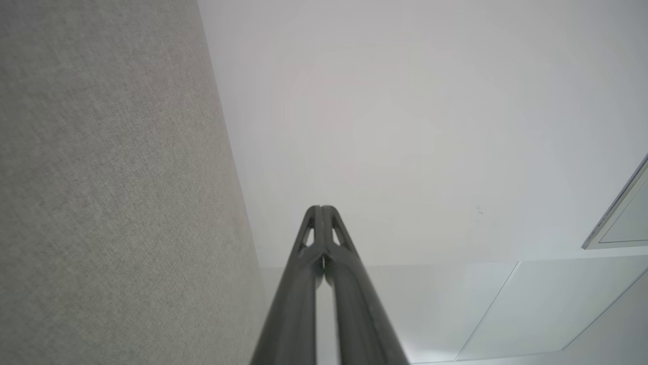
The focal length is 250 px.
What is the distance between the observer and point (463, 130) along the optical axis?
0.46m

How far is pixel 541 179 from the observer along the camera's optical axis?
0.51 meters

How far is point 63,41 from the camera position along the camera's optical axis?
136 millimetres

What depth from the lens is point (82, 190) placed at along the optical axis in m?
0.15

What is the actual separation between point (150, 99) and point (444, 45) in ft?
1.31

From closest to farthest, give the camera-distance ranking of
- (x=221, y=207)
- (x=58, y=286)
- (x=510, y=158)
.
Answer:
(x=58, y=286) → (x=221, y=207) → (x=510, y=158)

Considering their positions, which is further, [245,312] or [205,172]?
[245,312]

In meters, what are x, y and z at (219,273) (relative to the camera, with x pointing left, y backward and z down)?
(0.138, -0.335, 0.136)

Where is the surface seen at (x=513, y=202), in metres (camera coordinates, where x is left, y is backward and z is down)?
(-0.428, -0.547, 0.066)

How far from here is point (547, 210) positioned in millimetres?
558

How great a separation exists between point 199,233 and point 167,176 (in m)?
0.09

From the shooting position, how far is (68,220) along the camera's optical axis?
0.452ft

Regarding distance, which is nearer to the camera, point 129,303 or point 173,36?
point 129,303

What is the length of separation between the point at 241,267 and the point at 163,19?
37.3 centimetres

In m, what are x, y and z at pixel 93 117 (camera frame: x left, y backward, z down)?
(0.147, -0.156, -0.035)

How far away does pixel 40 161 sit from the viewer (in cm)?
12.4

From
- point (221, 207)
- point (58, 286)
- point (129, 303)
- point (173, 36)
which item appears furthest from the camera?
point (221, 207)

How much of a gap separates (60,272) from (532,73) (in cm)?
59.8

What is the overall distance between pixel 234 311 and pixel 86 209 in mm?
308

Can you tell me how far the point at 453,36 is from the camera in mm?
380

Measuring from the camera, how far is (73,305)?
0.460ft

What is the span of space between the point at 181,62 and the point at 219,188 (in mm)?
164
